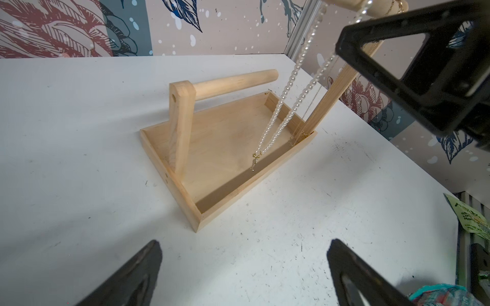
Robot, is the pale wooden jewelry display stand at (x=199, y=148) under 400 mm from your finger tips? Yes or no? yes
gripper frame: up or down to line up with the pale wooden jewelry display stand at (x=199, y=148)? down
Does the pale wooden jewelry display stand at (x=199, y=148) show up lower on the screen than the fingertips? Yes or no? no
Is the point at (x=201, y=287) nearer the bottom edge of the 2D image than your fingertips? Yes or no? yes
